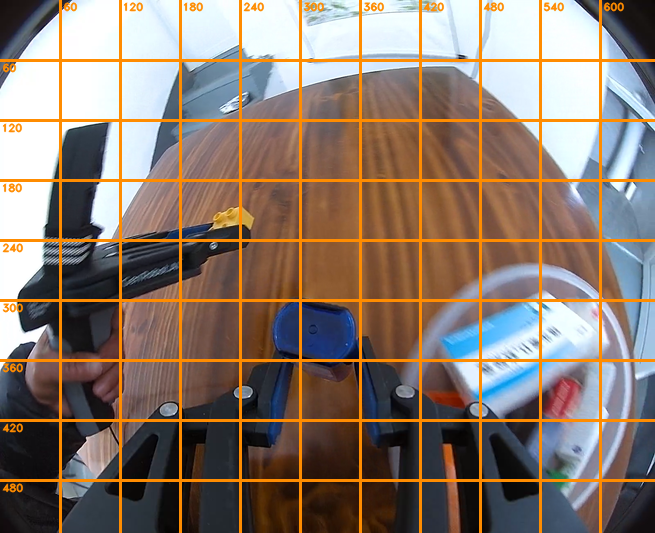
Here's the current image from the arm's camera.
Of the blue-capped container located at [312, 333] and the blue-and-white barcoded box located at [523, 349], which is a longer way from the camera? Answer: the blue-and-white barcoded box
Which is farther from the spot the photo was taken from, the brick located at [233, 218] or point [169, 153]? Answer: point [169, 153]
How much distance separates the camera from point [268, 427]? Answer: around 64 mm
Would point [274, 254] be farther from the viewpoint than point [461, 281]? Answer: yes
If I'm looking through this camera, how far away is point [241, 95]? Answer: around 1140 mm
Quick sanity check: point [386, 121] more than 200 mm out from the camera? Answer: yes
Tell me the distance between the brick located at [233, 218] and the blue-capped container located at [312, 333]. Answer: around 133 mm
